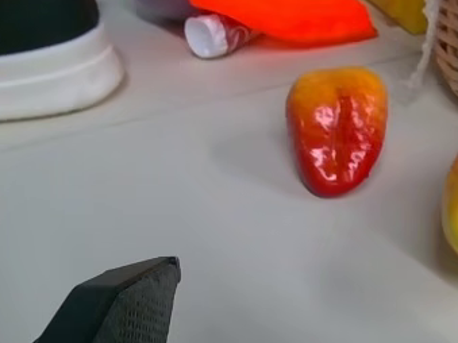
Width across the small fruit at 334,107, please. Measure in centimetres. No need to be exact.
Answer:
5 centimeters.
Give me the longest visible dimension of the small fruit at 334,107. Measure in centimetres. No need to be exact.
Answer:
7 centimeters.
